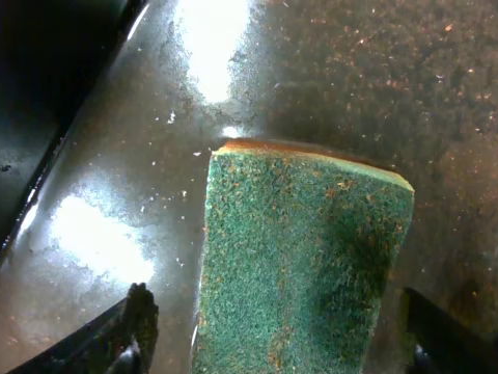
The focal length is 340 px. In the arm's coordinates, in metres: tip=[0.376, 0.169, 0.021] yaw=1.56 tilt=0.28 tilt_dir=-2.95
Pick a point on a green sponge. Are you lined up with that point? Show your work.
Green sponge: at (309, 211)
Going straight down, the gripper lands at: (274, 296)
Gap right in the image ≈ 0.010 m
Gap up in the image ≈ 0.027 m
Image right, in the arm's axes = (cos(yaw), sin(yaw)) = (cos(1.56), sin(1.56)) = (0.011, 1.000)
Image up, in the arm's axes = (-sin(yaw), cos(yaw)) = (-1.000, 0.011)
Move = gap right * image right + gap up * image up = 0.010 * (0.011, 1.000) + 0.027 * (-1.000, 0.011) = (-0.027, 0.010) m
Target = tip + move = (0.376, 0.169) + (-0.027, 0.010) = (0.349, 0.179) m
Length of the move = sqrt((-0.027)^2 + 0.010^2) = 0.029 m
Lined up (within 0.02 m)? 0.029 >= 0.02, so no
